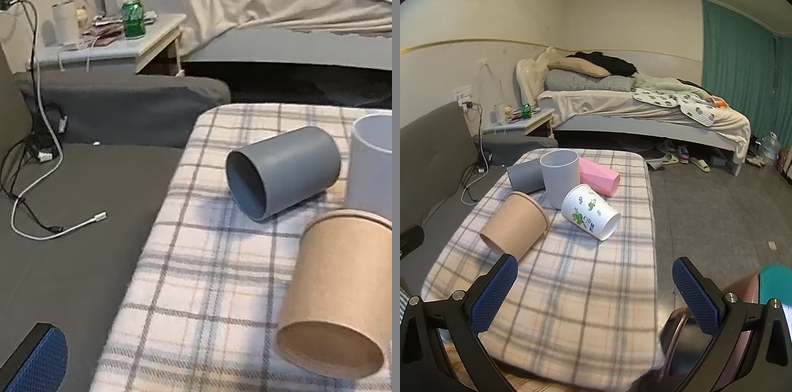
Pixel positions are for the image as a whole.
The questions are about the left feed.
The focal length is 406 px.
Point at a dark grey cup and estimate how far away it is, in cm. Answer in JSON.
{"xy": [281, 171], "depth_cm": 36.4}
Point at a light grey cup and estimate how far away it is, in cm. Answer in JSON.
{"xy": [386, 168], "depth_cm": 30.7}
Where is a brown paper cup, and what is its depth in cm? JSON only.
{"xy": [342, 289], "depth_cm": 23.0}
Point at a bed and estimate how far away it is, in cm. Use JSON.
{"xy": [342, 27], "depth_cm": 138.2}
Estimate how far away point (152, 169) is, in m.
0.85
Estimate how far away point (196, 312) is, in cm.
31.2
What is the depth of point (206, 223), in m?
0.40
